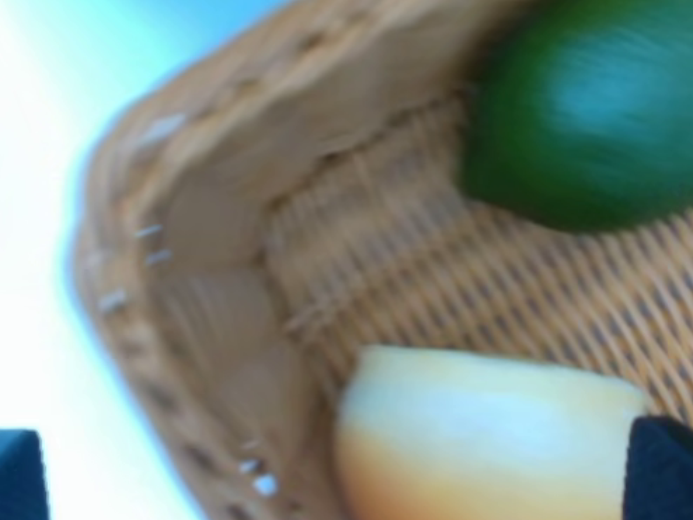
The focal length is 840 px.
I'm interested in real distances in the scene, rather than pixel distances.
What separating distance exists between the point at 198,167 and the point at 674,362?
15.5 cm

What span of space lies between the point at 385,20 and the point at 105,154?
0.06 metres

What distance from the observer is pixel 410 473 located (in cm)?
18.0

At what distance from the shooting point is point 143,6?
0.692ft

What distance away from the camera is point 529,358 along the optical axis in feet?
0.77

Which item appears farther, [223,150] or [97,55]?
[97,55]

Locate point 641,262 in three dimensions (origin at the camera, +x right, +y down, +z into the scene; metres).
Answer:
(0.082, 0.001, 0.241)

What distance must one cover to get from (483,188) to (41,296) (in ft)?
0.37

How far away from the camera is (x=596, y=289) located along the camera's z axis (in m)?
0.24

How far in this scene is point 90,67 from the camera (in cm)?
20.7

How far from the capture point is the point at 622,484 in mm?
106

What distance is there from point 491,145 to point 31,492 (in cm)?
13.6

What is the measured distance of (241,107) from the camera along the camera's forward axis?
159 mm

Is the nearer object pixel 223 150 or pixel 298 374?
pixel 223 150

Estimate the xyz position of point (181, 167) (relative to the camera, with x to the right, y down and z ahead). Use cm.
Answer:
(-3.1, -1.7, 15.6)

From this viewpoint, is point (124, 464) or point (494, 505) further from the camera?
point (124, 464)

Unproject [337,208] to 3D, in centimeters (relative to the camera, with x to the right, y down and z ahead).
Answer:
(-0.2, -1.3, 21.8)

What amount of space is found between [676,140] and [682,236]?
72mm

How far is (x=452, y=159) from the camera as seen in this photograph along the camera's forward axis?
0.22 metres

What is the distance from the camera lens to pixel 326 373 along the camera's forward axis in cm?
22.1

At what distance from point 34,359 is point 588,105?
0.14m
